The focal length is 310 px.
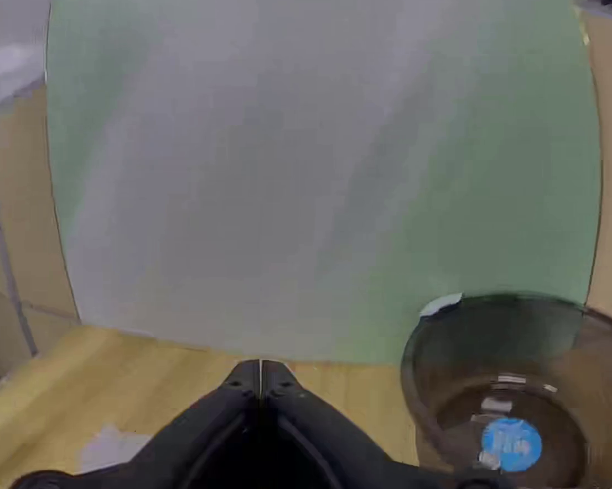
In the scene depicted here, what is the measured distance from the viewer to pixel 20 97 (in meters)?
0.544

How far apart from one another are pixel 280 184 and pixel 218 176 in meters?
0.109

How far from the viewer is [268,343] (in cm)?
58.9

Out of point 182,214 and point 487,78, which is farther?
point 182,214

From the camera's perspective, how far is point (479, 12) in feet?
1.194

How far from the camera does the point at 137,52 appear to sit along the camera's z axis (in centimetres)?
46.9

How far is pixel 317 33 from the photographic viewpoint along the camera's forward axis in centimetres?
42.1

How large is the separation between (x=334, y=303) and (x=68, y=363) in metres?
0.576

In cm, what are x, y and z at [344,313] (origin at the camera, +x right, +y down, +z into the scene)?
(6.9, 12.0, 54.3)

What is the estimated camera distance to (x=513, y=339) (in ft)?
1.502

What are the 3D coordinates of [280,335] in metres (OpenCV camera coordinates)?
(-0.045, 0.171, 0.578)

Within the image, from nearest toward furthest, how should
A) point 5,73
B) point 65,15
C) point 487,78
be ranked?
point 487,78
point 65,15
point 5,73

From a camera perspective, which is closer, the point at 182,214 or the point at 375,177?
the point at 375,177

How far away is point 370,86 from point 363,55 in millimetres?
51

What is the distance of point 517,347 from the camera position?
1.499 feet

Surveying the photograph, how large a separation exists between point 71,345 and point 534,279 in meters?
0.971

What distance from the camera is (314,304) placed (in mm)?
547

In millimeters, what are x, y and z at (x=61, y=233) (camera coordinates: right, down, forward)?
(-603, -22, 619)

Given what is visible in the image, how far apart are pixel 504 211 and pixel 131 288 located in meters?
0.736

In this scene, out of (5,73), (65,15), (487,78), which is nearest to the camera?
(487,78)

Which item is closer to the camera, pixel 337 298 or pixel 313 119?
pixel 313 119

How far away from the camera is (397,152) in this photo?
17.88 inches

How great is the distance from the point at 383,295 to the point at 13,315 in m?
1.265
